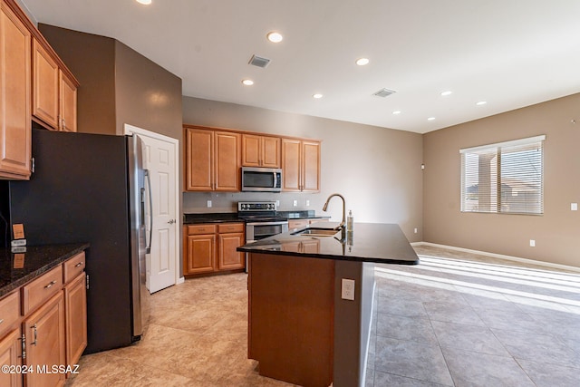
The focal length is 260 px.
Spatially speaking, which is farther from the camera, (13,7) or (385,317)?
(385,317)

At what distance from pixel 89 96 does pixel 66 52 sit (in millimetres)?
465

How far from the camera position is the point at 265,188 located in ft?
15.1

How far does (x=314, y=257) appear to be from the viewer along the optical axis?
61.1 inches

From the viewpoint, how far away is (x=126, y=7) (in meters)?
2.33

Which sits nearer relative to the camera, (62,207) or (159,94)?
(62,207)

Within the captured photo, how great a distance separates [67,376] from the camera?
1679 millimetres

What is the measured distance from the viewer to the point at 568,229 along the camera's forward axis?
14.4ft

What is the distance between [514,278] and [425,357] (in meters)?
3.02

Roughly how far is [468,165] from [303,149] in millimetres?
3868

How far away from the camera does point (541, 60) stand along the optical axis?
319 centimetres

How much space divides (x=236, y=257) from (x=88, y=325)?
7.44 feet

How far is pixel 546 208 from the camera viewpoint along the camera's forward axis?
4.62m

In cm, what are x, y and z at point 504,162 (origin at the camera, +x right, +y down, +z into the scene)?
(431, -62, 525)

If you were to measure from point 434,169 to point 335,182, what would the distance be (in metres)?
2.75

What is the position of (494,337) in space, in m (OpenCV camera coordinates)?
(1.82, 1.28, 2.32)

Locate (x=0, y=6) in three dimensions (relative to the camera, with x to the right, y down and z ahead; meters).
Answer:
(-1.63, -1.05, 1.47)

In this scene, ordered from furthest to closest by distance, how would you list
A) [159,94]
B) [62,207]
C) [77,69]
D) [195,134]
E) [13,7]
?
[195,134] > [159,94] > [77,69] > [62,207] > [13,7]

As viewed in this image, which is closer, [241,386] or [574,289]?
[241,386]

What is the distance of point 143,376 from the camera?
180cm

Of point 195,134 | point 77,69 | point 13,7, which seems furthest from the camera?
point 195,134

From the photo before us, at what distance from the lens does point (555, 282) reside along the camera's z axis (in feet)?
12.4

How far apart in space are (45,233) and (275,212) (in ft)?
11.1
